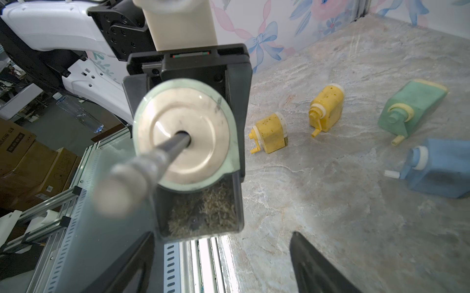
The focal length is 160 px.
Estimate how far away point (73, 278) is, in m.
0.43
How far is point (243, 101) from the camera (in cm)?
12.1
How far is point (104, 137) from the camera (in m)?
0.87
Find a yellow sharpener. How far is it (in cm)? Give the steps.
Position in the image: (268, 133)
Endpoints: (265, 117), (270, 152)
Size in the image = √((270 - 265)² + (152 - 117)²) = 35 px
Real size ≈ 9.0 cm
Depth = focal length × real size / size in the image = 160 × 9.0 / 35 = 41.1 cm
